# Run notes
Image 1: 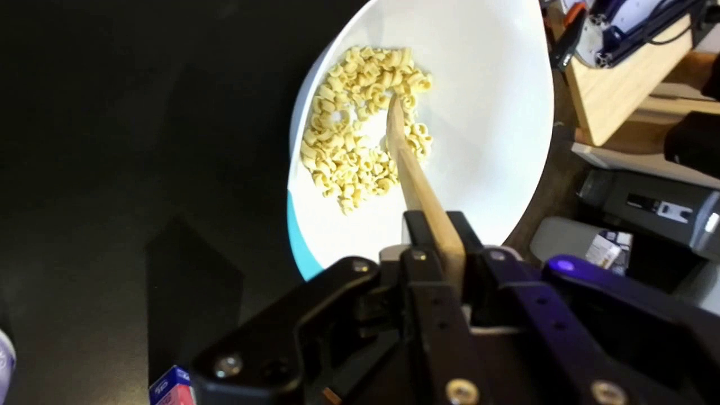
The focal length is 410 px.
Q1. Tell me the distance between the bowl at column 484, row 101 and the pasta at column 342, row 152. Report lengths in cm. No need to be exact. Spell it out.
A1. Seventeen centimetres

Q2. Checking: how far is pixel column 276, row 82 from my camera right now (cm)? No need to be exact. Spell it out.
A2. Forty-three centimetres

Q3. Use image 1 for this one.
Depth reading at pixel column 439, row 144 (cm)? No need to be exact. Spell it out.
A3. Fifty-one centimetres

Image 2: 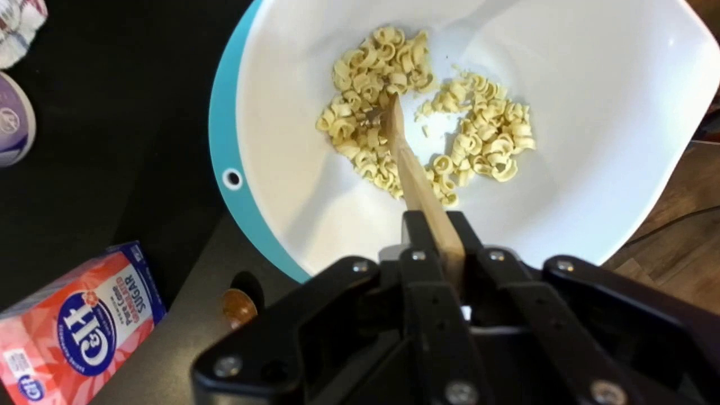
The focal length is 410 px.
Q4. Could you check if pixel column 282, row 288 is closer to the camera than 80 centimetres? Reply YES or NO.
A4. YES

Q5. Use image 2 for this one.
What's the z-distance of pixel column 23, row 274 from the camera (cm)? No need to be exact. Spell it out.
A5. Forty-nine centimetres

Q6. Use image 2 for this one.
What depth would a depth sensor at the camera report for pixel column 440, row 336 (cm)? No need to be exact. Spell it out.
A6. Nine centimetres

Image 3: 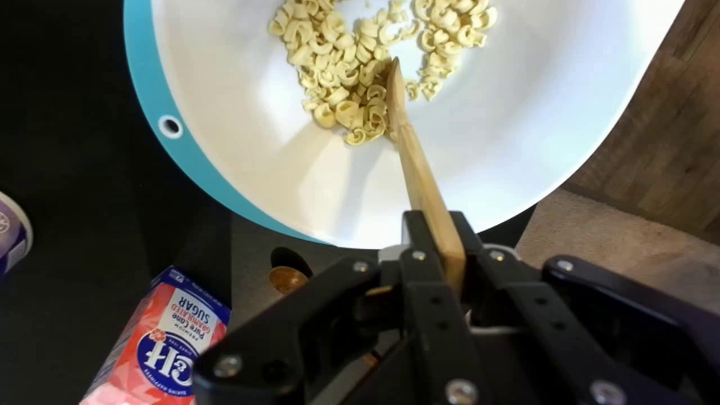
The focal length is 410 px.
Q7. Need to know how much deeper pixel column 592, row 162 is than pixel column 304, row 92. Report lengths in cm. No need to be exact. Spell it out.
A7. Ninety-eight centimetres

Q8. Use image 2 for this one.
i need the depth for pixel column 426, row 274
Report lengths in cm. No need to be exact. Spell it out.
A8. Twelve centimetres

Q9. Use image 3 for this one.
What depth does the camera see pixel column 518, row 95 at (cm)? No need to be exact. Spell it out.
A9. Thirty-two centimetres

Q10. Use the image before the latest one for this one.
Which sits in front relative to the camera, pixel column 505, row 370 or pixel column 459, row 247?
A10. Pixel column 505, row 370

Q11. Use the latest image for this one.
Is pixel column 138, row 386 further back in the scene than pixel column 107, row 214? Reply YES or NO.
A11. NO

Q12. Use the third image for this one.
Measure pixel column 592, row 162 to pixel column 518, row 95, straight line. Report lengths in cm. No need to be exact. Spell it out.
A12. One hundred eighteen centimetres

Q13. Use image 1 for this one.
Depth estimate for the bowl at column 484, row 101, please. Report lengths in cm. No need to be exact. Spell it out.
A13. Forty-six centimetres

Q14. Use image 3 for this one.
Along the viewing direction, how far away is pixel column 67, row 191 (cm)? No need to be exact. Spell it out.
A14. Forty-four centimetres

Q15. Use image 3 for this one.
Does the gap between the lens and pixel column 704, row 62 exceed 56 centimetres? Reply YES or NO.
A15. YES

